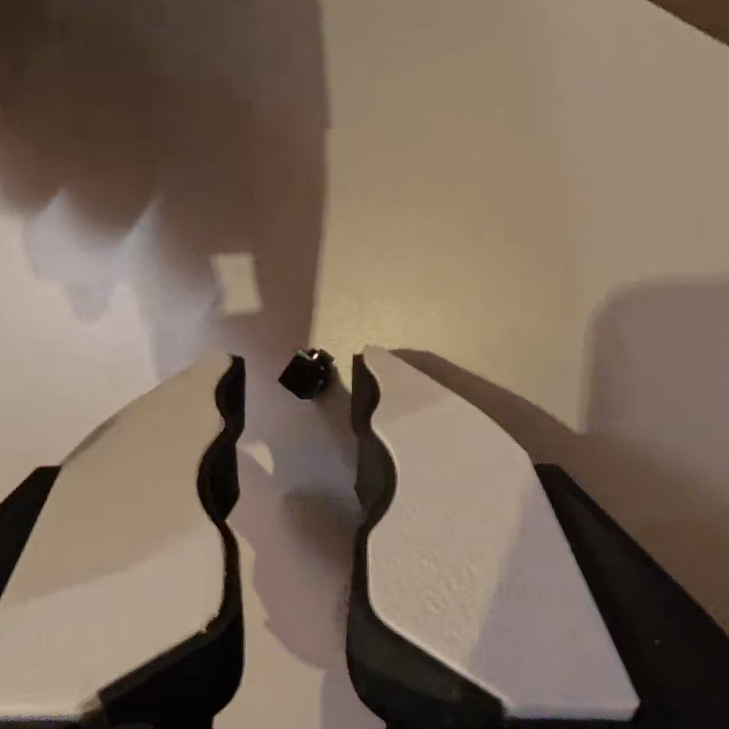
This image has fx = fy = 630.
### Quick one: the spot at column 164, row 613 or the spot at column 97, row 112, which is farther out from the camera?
the spot at column 97, row 112

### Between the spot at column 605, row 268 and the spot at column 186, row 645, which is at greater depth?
the spot at column 605, row 268

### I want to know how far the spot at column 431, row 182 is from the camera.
15.7 centimeters

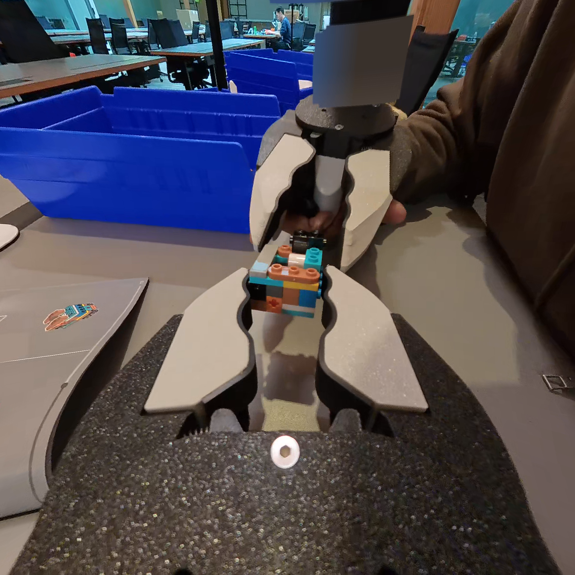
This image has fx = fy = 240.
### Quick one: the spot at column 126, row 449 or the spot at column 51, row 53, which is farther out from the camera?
the spot at column 51, row 53

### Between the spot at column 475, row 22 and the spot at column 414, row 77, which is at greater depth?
the spot at column 475, row 22

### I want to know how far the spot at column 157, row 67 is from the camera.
252.8 centimeters

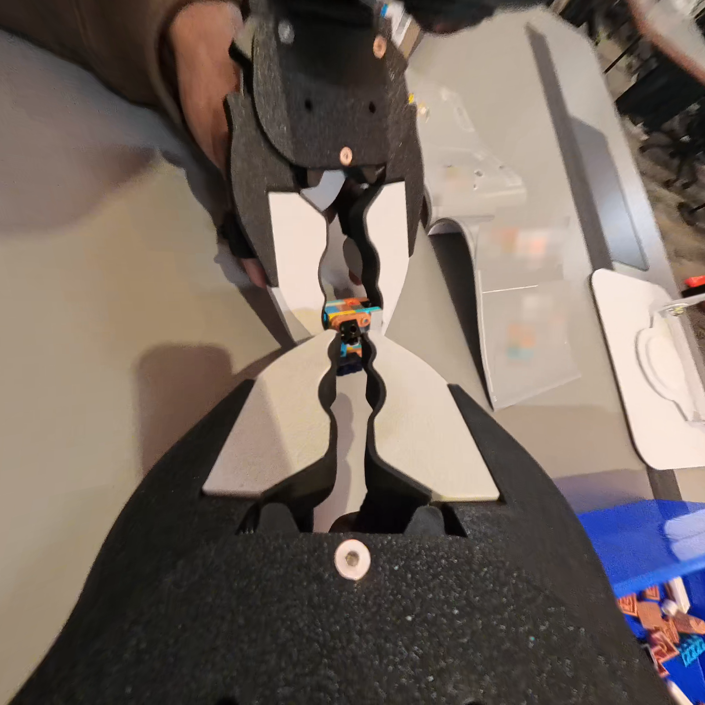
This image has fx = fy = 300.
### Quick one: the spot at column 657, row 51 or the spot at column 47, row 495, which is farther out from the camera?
the spot at column 657, row 51

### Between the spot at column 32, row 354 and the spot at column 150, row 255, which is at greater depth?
the spot at column 150, row 255

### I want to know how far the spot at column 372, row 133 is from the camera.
13.2 centimeters

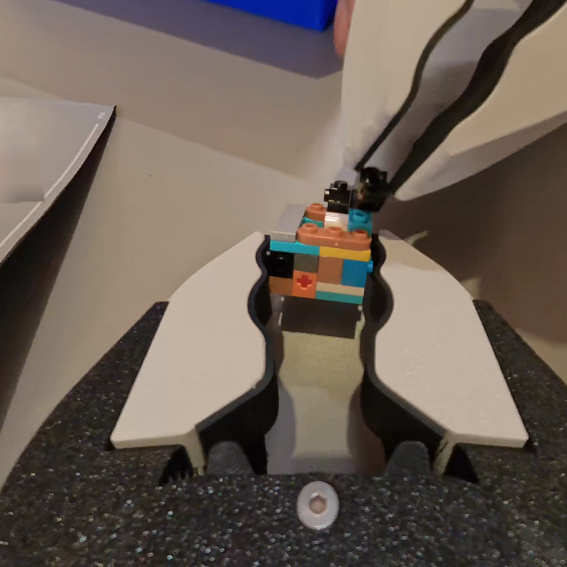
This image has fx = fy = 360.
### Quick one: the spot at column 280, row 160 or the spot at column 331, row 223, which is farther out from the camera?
the spot at column 280, row 160

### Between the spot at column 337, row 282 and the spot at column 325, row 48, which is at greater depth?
the spot at column 325, row 48

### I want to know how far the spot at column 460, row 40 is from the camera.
18.2 centimeters

